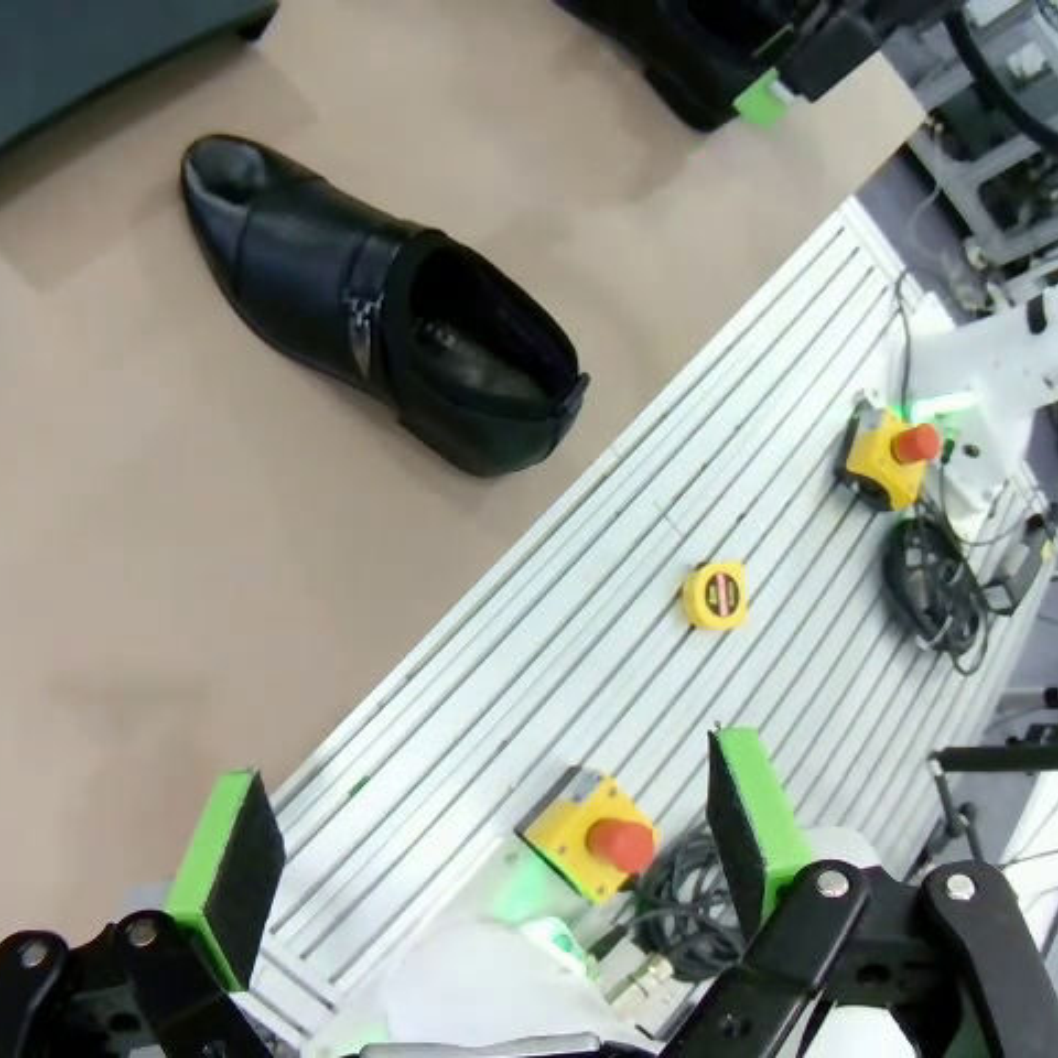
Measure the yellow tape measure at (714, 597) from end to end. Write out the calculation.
True size ≈ 5.9 cm
Edge pixels: (714, 560), (714, 629)
Size in pixels = 629 - 560 = 69 px
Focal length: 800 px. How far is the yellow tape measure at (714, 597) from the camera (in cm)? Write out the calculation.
Distance from the camera = focal length · true size / size in pixels = 800 · 5.9 / 69 = 68.4 cm
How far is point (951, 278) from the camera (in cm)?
216.2
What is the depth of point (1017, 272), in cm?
221.6
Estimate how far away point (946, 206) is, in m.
2.250
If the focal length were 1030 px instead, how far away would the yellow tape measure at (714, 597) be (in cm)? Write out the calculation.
Distance from the camera = focal length · true size / size in pixels = 1030 · 5.9 / 69 = 88.1 cm
